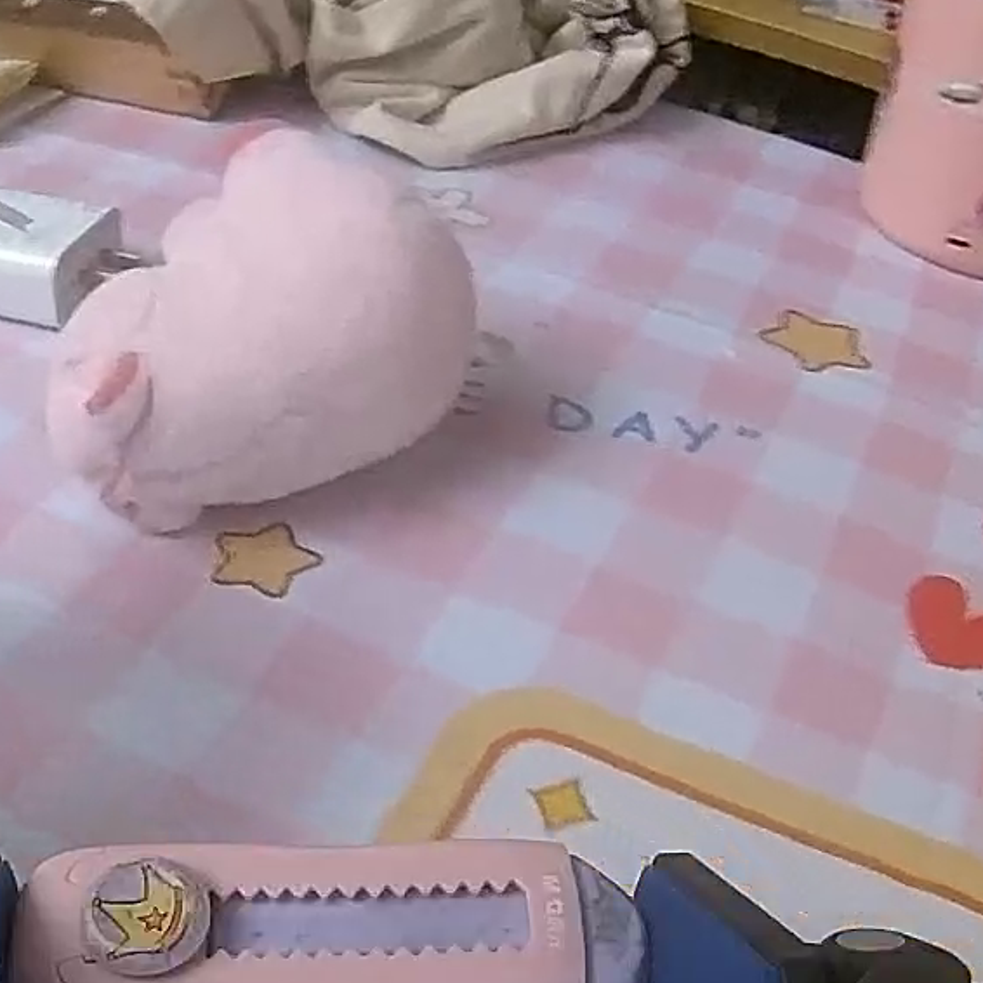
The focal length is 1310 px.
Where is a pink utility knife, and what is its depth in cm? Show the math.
Position in the image: (313, 950)
Edge pixels: (9, 953), (644, 945)
Span in pixels = √((644 − 9)² + (953 − 945)²) = 635 px
Physical span ≈ 6.5 cm
Distance from the camera = focal length × physical span / span in pixels = 1310 × 6.5 / 635 = 13.4 cm
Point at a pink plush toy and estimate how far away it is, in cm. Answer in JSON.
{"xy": [270, 356], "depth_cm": 29.2}
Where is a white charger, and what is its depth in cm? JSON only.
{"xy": [18, 261], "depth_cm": 37.7}
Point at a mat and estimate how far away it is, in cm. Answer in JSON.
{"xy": [626, 521], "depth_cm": 33.0}
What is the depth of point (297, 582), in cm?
31.2
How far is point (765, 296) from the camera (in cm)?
41.3
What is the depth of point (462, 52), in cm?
47.5
